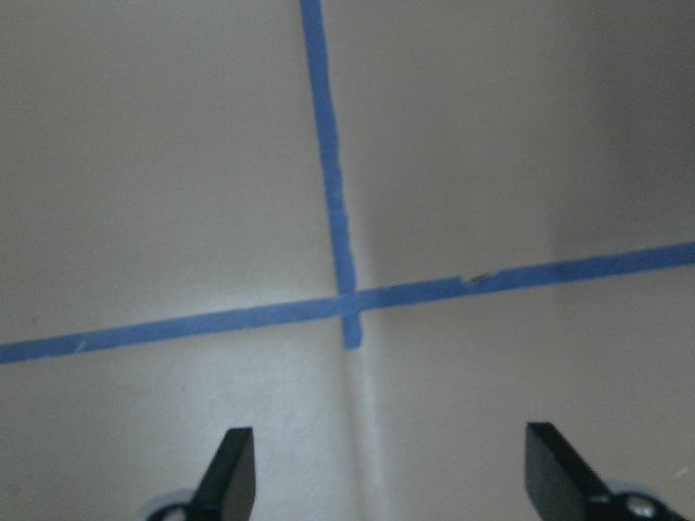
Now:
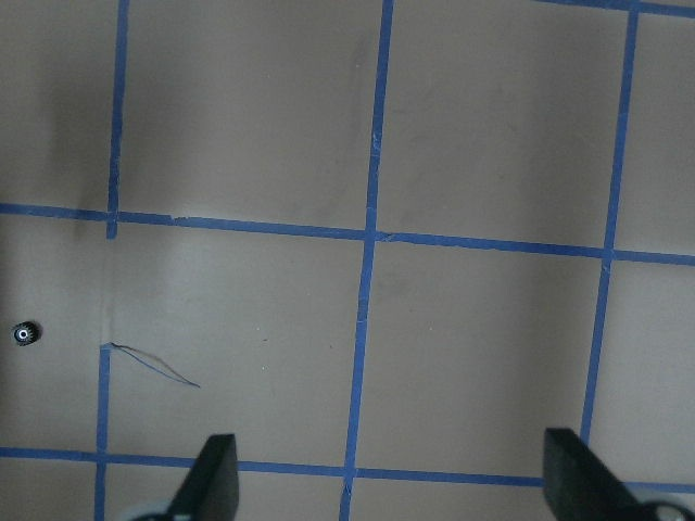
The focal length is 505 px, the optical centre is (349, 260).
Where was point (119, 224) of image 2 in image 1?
[364, 315]
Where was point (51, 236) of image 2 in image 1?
[241, 364]
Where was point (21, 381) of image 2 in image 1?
out of view
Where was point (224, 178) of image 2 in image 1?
[546, 180]
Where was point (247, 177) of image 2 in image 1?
[592, 166]
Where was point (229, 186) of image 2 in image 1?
[560, 192]
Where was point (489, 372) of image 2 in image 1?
out of view
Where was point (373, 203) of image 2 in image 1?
out of view
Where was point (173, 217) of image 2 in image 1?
[461, 279]
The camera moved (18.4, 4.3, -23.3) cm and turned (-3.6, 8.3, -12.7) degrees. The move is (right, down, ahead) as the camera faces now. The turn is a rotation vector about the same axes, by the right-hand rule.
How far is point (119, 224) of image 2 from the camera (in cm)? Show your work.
In image 1: (364, 315)
Lens distortion: small
Corrected for the turn = (364, 315) rotated by (3.6, -8.3, 12.7) degrees = (282, 277)
Shift in x = 282 - 119 = 163 px
Pixels from centre = 282 - 349 = -67 px
Depth = (focal length · move right - pixels from centre · move ahead) / shift = (505 · 18.4 - (-67) · (-23.3)) / 163 = (9292 - 1561.1) / 163 = 7730.9 / 163 = 47.4 cm
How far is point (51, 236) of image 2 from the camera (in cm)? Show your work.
In image 1: (241, 364)
Lens distortion: small
Corrected for the turn = (241, 364) rotated by (3.6, -8.3, 12.7) degrees = (146, 300)
Shift in x = 146 - 51 = 95 px
Pixels from centre = 146 - 349 = -203 px
Depth = (focal length · move right - pixels from centre · move ahead) / shift = (505 · 18.4 - (-203) · (-23.3)) / 95 = (9292 - 4729.9) / 95 = 4562.1 / 95 = 48.0 cm
